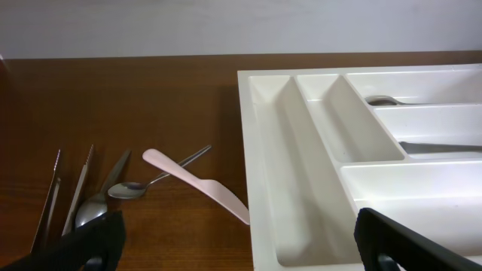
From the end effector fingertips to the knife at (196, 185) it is 20.8 cm.
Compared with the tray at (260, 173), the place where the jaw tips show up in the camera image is lower.
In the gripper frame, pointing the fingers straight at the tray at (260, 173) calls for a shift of 2.0 cm right and 6.9 cm down.
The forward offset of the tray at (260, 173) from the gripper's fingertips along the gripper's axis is 13.2 cm.
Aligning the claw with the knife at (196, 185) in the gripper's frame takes 5.5 cm left and 11.1 cm down.
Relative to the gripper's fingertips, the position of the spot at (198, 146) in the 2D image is higher.
